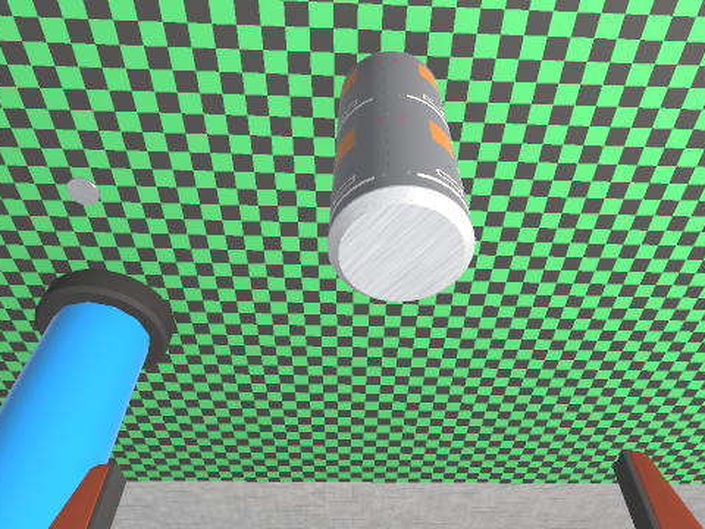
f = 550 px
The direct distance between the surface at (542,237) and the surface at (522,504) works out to 2.489 m.
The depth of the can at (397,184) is 0.180 m.
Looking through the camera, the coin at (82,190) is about 0.335 m away.
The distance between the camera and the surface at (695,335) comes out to 0.413 m.
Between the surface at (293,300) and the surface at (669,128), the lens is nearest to the surface at (669,128).
